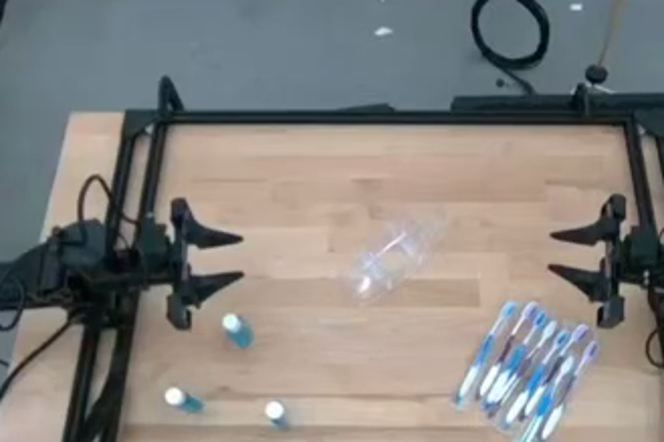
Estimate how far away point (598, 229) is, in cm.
87.5
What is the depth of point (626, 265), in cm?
85.0
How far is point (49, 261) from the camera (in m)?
0.855
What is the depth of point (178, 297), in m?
0.831
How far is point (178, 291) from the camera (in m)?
0.835
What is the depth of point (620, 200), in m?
0.885
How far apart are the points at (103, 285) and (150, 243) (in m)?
0.112
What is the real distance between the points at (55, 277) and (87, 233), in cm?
10.5
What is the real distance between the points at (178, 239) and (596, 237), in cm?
58.0
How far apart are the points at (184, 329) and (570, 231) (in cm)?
53.8
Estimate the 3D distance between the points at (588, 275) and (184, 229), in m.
0.555
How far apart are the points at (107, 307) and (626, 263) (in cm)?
72.9
